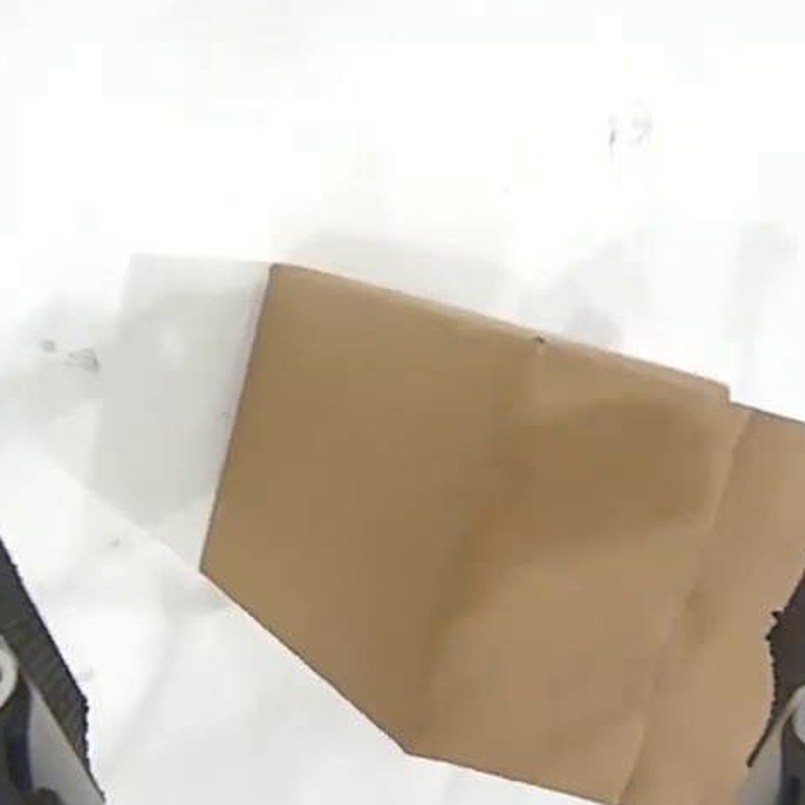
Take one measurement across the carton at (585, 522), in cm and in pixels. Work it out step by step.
True size ≈ 8.4 cm
Endpoints: (512, 779), (632, 358)
Size in the image = √((632 − 512)² + (779 − 358)²) = 438 px
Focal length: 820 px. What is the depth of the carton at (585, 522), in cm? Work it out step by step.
Distance = focal length × true size ÷ size in the image = 820 × 8.4 ÷ 438 = 15.7 cm
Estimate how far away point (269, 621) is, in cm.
18.8
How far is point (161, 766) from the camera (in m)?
0.22
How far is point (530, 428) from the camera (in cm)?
14.5
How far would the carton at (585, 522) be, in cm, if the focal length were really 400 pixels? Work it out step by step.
Distance = focal length × true size ÷ size in the image = 400 × 8.4 ÷ 438 = 7.7 cm
